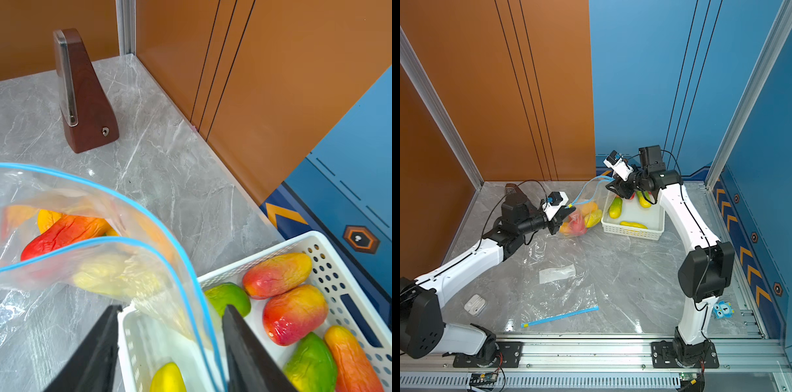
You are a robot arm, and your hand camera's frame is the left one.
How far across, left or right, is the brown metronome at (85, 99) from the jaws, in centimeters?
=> 16 cm left
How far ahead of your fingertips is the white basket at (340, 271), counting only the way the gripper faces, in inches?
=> 8 in
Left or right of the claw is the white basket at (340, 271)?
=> Right
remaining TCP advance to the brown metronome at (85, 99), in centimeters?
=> 37 cm
